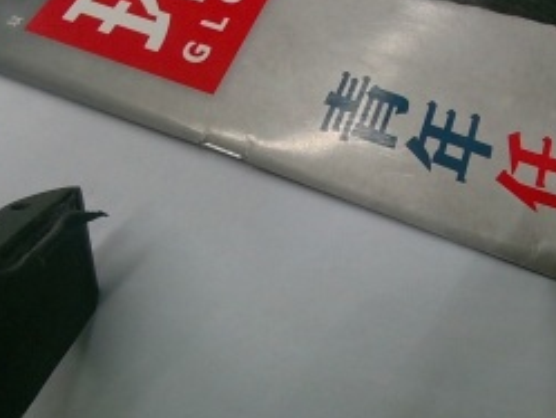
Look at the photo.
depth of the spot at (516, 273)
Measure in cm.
9.4 cm.
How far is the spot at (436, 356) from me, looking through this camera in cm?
8.9 cm.
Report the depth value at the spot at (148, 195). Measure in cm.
10.4 cm.
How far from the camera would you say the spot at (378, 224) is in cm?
9.9 cm.
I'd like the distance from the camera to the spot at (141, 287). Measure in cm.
9.6 cm.
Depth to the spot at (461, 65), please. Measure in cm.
11.1 cm.
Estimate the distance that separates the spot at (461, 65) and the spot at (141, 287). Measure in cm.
8.6 cm.
